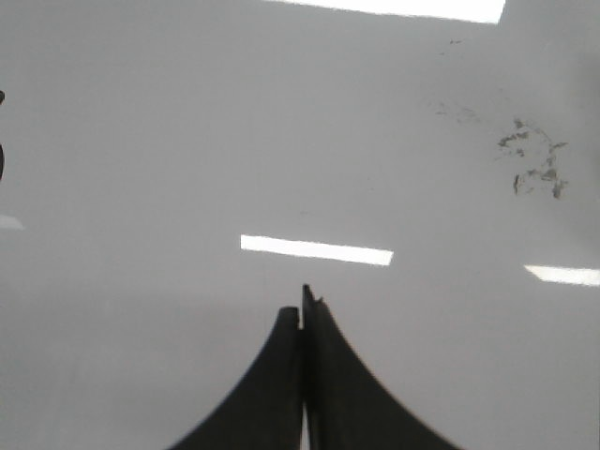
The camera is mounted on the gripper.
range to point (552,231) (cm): 33.6
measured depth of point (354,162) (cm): 33.9
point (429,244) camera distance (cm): 33.2
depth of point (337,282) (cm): 32.7
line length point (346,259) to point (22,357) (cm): 23.4
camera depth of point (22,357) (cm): 31.7
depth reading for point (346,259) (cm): 32.9
